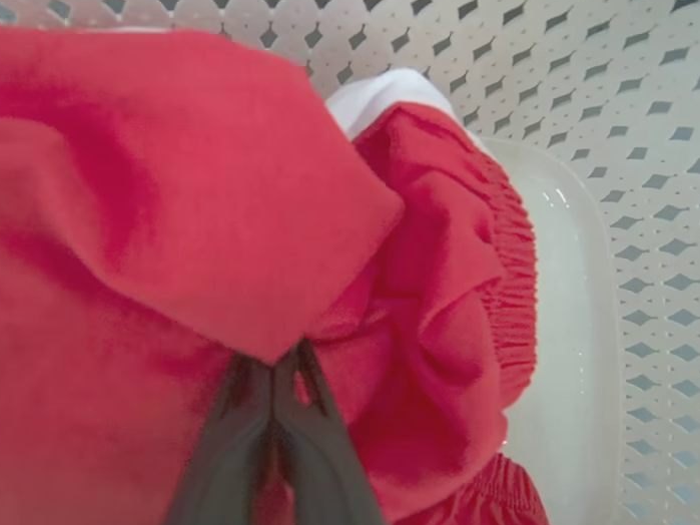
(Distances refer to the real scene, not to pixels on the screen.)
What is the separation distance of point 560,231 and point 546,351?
37mm

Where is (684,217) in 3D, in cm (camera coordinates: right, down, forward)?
(8.5, -1.2, 13.6)

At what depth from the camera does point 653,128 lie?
5.09 inches

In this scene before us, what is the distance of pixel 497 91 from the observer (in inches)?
5.37

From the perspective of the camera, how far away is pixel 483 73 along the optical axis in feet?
0.430

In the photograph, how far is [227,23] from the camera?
107 millimetres

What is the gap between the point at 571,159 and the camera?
0.486 feet

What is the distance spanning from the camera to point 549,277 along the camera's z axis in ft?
0.527

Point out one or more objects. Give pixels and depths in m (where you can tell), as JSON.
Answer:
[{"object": "red clothes", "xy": [69, 207]}, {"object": "perforated basket walls", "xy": [699, 155], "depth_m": 0.126}]

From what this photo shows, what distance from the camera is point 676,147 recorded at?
0.423 feet

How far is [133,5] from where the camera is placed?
0.318ft

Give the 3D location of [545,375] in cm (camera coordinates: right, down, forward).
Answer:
(6.0, 3.5, 16.2)

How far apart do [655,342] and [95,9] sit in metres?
0.168
